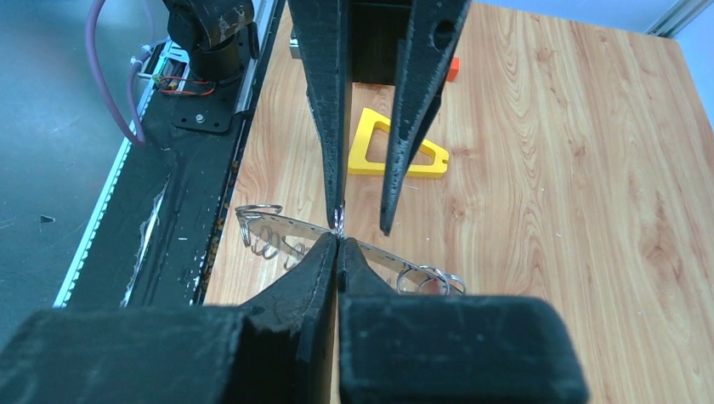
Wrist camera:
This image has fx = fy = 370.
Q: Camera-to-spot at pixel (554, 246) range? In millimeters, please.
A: 459
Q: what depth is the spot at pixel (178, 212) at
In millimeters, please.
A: 409
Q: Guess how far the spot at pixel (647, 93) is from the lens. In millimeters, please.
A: 601
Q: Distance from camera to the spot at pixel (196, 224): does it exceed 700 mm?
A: no
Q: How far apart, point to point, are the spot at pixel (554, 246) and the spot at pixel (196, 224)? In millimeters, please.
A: 433
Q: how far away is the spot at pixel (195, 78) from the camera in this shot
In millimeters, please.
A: 472
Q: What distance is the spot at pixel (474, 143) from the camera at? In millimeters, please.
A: 508
